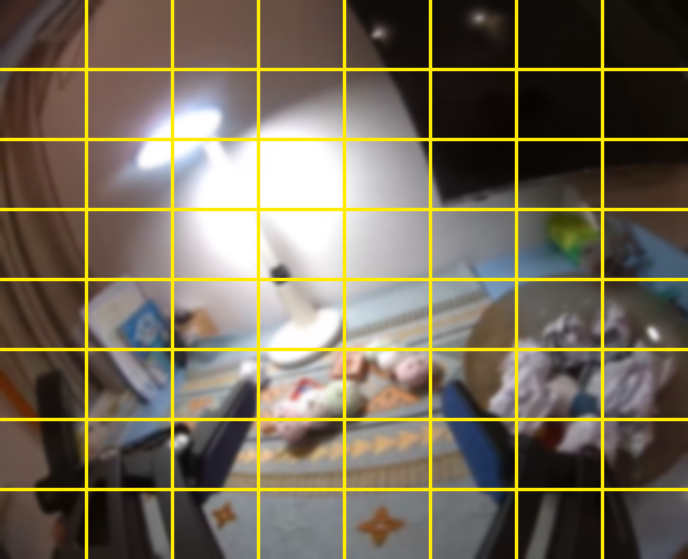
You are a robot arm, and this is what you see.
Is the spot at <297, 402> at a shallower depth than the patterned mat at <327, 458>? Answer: no
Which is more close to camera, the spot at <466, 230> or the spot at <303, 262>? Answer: the spot at <466, 230>
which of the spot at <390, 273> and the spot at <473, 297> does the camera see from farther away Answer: the spot at <390, 273>
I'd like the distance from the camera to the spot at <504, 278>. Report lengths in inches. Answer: 16.6 inches
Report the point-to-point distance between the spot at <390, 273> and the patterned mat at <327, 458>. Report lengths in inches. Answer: 14.3 inches
